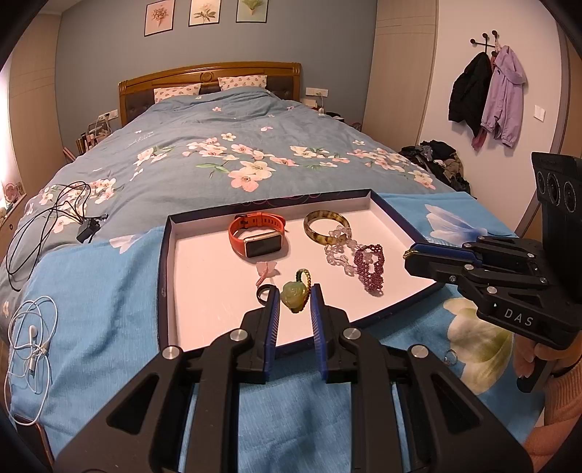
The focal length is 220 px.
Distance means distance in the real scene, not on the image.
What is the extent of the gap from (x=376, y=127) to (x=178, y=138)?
7.122 ft

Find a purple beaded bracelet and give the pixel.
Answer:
[371, 267]

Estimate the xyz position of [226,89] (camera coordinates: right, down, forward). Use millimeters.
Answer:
(-577, -1246, 1571)

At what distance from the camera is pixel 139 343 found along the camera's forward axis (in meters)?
0.148

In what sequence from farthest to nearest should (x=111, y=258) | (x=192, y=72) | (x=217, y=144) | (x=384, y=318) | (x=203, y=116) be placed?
(x=192, y=72), (x=203, y=116), (x=217, y=144), (x=111, y=258), (x=384, y=318)

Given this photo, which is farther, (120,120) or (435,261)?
(120,120)

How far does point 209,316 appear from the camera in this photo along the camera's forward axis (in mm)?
184

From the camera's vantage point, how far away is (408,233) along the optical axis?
274 millimetres

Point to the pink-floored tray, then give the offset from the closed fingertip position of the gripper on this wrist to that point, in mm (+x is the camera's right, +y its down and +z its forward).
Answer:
(165, 262), offset (-129, -7, 69)

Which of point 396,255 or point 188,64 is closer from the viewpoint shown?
point 396,255

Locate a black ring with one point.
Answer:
[263,293]

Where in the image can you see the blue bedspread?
(90, 291)

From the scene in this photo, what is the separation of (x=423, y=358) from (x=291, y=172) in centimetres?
55.2

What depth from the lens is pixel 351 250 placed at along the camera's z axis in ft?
0.871

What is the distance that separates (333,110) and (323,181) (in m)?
2.130

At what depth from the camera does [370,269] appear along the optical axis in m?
0.243

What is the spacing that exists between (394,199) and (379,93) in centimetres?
229.3

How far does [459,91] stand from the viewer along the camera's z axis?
3.299 feet

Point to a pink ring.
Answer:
(265, 269)

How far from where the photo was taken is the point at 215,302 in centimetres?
19.7

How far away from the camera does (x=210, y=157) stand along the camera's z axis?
0.544 meters

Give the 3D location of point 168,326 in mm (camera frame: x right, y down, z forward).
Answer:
(-105, 77, 157)

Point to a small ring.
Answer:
(450,354)
